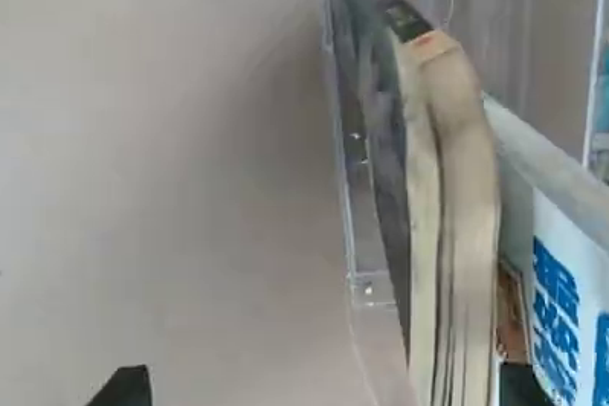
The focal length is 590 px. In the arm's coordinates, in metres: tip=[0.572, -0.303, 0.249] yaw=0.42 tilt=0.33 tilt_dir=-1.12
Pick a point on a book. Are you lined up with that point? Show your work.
Book: pixel (431, 264)
Going straight down, the gripper lands at: (346, 82)
Gap right in the image ≈ 0.029 m
Gap up in the image ≈ 0.013 m (measured in the arm's xy plane; from this camera angle, the point appears below the landing spot)
Image right, in the arm's axes = (cos(yaw), sin(yaw)) = (cos(0.42), sin(0.42)) = (0.913, 0.408)
Image up, in the arm's axes = (-sin(yaw), cos(yaw)) = (-0.408, 0.913)
Move = gap right * image right + gap up * image up = 0.029 * (0.913, 0.408) + 0.013 * (-0.408, 0.913) = (0.021, 0.024) m
Goal = tip + move = (0.572, -0.303) + (0.021, 0.024) = (0.593, -0.279) m
Distance to move = sqrt(0.021^2 + 0.024^2) = 0.032 m
Lined up (within 0.02 m)? 0.032 >= 0.02, so no
